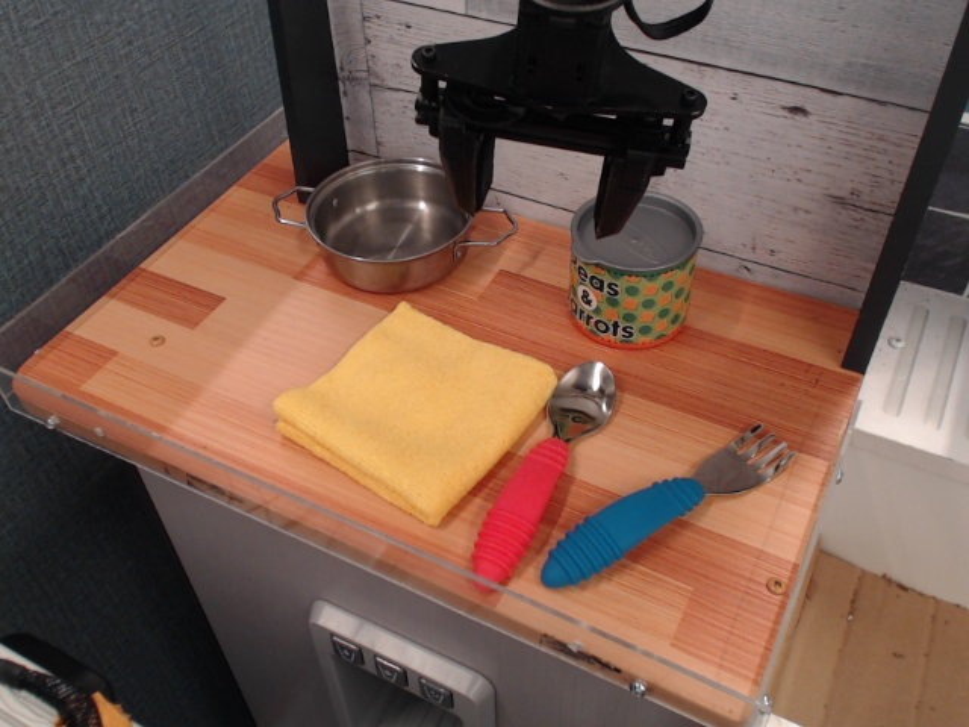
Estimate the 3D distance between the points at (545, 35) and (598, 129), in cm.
5.0
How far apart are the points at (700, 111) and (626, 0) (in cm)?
5.3
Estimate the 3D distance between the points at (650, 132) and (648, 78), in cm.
1.9
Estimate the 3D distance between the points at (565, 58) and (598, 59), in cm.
1.1
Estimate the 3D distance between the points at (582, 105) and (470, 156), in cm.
4.9
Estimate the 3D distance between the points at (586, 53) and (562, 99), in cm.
2.1
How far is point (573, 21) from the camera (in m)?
0.29
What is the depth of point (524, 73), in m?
0.31
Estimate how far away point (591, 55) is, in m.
0.29
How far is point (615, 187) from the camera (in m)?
0.34
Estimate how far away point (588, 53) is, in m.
0.29
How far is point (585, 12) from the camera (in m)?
0.27
